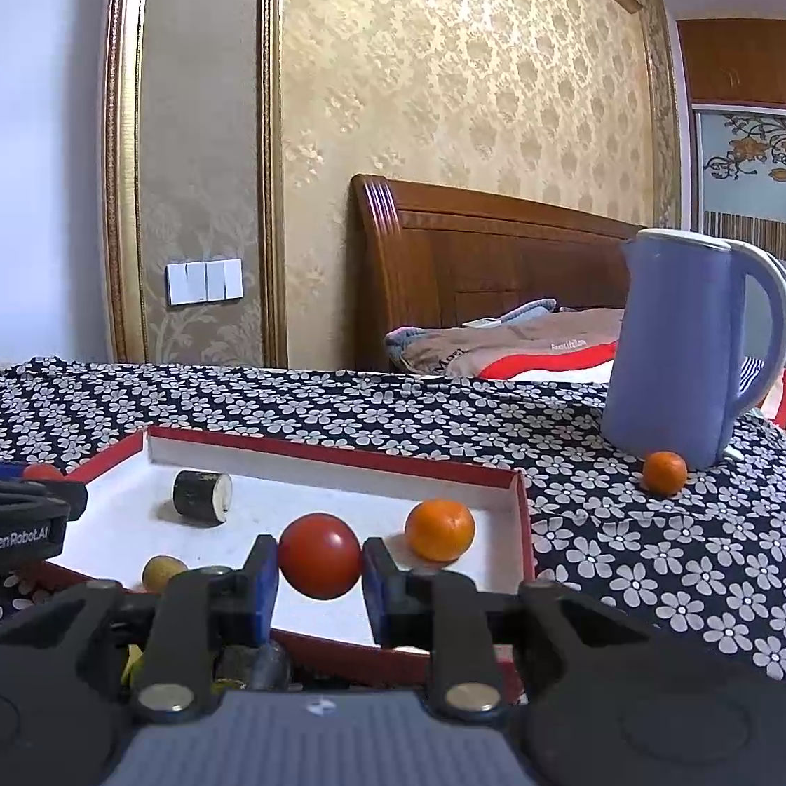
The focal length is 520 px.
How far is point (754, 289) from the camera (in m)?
2.688
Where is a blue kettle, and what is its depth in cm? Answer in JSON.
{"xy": [685, 355], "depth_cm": 41.7}
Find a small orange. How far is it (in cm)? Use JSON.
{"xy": [665, 472], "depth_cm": 38.3}
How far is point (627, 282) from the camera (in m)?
1.960
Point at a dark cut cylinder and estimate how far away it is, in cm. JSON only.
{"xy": [203, 497], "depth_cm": 35.8}
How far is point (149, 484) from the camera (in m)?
0.419
